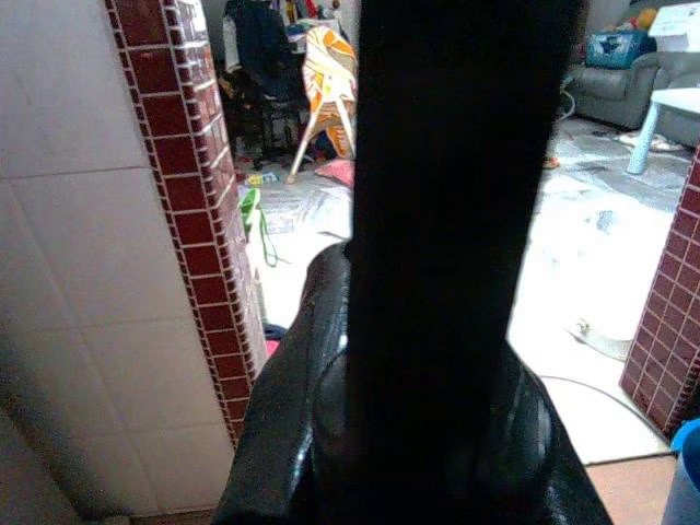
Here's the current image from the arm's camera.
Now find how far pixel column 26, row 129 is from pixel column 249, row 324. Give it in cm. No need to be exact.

That's roughly 40 cm.

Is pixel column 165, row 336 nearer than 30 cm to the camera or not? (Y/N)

N.

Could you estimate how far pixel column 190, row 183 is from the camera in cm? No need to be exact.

Approximately 57 cm.

